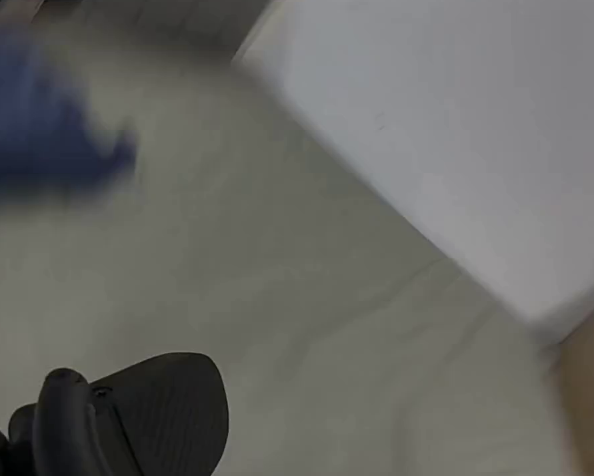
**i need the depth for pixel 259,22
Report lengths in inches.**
Approximately 49.1 inches

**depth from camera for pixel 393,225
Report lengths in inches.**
Approximately 41.0 inches

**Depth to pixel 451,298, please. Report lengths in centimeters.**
Approximately 86.4 centimeters

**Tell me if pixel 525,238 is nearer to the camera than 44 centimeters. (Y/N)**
N

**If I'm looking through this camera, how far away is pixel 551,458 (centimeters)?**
Approximately 51.4 centimeters

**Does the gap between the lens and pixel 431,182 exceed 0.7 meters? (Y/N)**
Y

